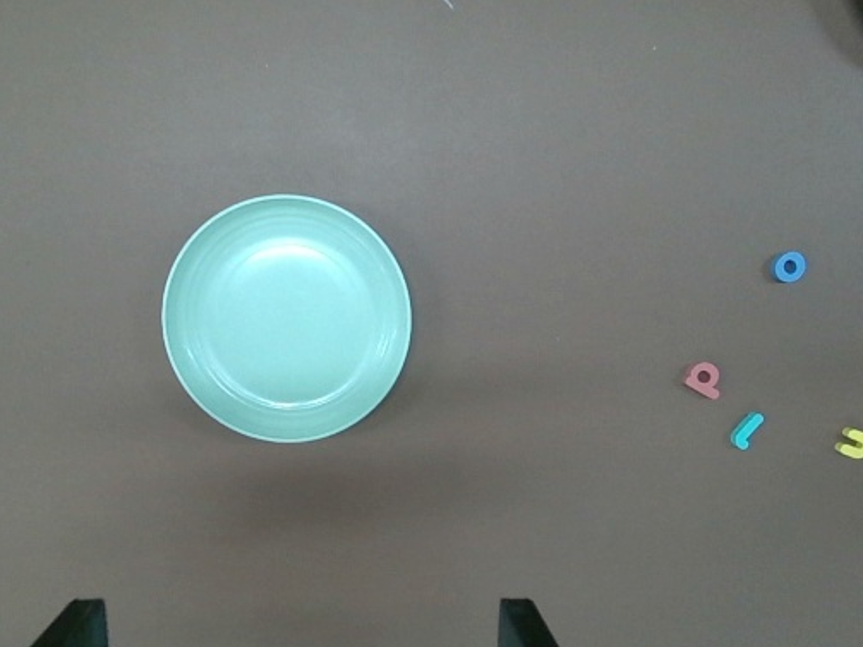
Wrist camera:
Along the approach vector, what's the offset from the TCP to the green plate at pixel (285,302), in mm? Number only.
388
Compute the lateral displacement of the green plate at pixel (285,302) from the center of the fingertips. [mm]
left 40
